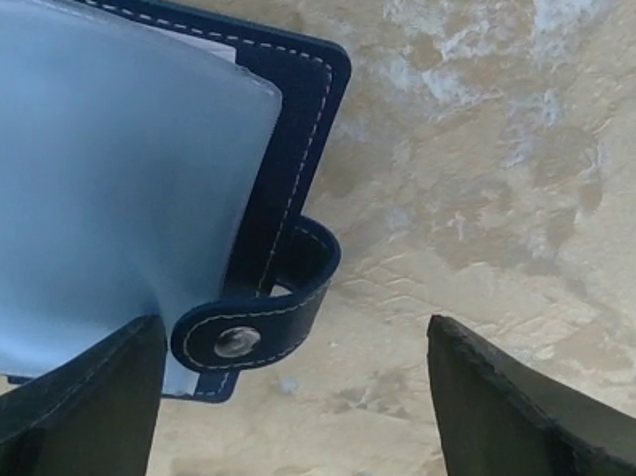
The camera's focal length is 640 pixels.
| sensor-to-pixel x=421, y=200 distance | 16.4 cm |
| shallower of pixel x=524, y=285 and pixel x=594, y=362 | pixel x=524, y=285 |
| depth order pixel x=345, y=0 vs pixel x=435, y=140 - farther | pixel x=435, y=140 |
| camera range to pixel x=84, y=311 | 13.7 cm |
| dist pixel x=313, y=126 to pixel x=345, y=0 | 2.7 cm |
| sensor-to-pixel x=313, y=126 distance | 12.4 cm |
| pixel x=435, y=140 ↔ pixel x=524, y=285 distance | 6.5 cm |
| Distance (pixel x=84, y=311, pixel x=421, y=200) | 8.6 cm |
